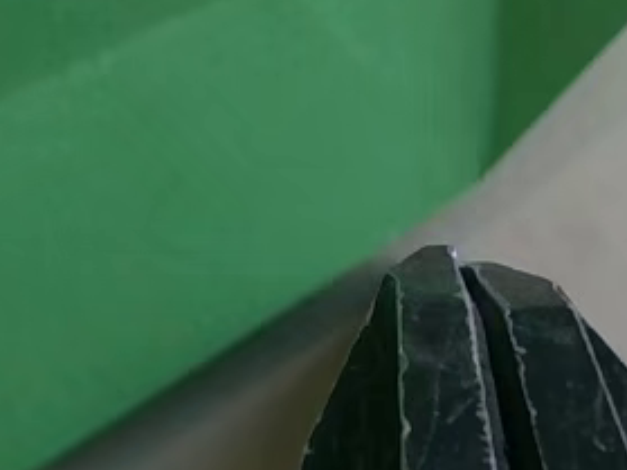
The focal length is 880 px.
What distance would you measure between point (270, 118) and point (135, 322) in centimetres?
3.1

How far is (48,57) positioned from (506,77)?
0.198ft

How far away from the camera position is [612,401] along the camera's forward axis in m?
0.068

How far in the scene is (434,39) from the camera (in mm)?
120

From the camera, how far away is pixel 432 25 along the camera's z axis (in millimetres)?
120

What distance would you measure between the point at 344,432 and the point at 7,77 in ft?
0.229

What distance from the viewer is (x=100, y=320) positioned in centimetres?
10.1

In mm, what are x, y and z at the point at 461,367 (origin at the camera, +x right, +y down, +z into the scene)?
(12, 11, 70)

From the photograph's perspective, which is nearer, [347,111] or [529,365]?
[529,365]

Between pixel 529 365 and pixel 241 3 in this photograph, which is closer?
pixel 529 365

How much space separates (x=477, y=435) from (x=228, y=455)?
34 mm

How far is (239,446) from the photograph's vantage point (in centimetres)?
9.1

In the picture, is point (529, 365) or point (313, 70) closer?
point (529, 365)

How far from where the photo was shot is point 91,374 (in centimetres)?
9.9

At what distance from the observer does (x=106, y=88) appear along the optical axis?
0.370ft

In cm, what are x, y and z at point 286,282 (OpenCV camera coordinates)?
(-0.3, 0.5, 10.5)

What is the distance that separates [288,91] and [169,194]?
21 mm

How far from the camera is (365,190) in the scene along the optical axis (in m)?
0.113

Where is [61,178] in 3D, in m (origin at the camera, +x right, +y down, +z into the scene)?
(-0.030, -0.007, 0.108)

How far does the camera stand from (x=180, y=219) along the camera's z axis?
107 mm

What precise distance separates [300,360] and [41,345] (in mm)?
28
